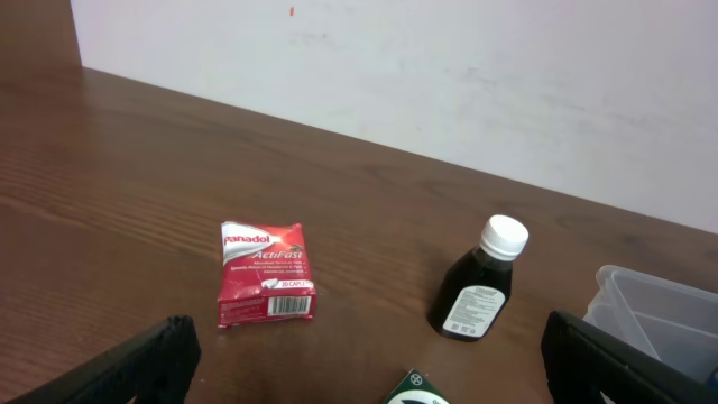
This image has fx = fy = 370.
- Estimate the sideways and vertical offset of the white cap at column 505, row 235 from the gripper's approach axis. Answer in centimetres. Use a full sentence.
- The in-plane displacement from the gripper axis to the white cap at column 505, row 235 amounts to 10.1 cm to the right and 6.0 cm down.
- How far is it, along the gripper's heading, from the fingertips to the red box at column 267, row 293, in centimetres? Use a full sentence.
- In the pointing direction, the distance still to close between the jaws and the red box at column 267, row 293 is 13.8 cm.
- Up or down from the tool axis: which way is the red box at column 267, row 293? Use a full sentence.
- To aim directly at the red box at column 267, row 293, the end effector must shift, in its own frame, down.
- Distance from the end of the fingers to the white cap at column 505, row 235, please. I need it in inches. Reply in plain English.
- Straight-line range from the fingertips to the white cap at column 505, row 235: 7.5 in.
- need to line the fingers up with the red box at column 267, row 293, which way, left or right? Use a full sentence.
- For alignment with the red box at column 267, row 293, the direction of travel is left.
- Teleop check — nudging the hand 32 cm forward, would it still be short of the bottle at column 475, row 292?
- no
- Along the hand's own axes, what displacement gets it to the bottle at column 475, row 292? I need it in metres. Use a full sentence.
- Measured from the fingertips in the gripper frame, the bottle at column 475, row 292 lies 0.086 m to the right, 0.111 m down and 0.148 m forward.
